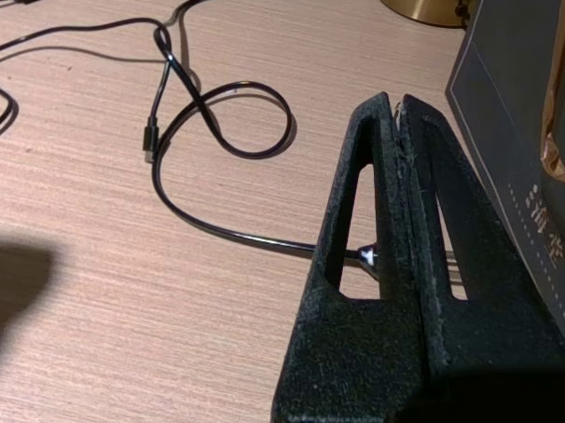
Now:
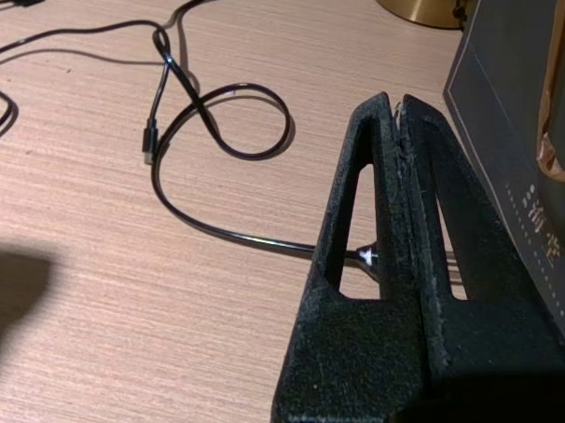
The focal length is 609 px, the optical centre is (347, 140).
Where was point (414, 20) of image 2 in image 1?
[416, 18]
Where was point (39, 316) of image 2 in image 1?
[39, 315]
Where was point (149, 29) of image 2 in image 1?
[150, 27]
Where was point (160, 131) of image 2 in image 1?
[161, 130]
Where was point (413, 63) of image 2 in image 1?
[415, 62]
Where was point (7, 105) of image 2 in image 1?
[8, 103]
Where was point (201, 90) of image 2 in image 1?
[203, 89]
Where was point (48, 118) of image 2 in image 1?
[49, 116]
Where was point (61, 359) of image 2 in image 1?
[60, 358]
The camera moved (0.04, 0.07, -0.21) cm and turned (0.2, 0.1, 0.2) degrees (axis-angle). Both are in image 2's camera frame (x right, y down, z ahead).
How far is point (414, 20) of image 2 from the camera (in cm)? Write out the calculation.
Same point in image 1: (416, 18)
Lens distortion: small
Without the rotation = (416, 18) rotated by (-0.2, -0.1, -0.2) degrees = (414, 20)
Disparity in x = 414 - 414 = 0 px, too small to triangulate
Depth ≈ 51.6 cm
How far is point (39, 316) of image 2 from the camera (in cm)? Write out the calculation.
Same point in image 1: (39, 315)
Lens distortion: small
Without the rotation = (39, 315) rotated by (-0.2, -0.1, -0.2) degrees = (38, 319)
Disparity in y = 319 - 316 = 3 px, too small to triangulate
Depth ≈ 28.9 cm
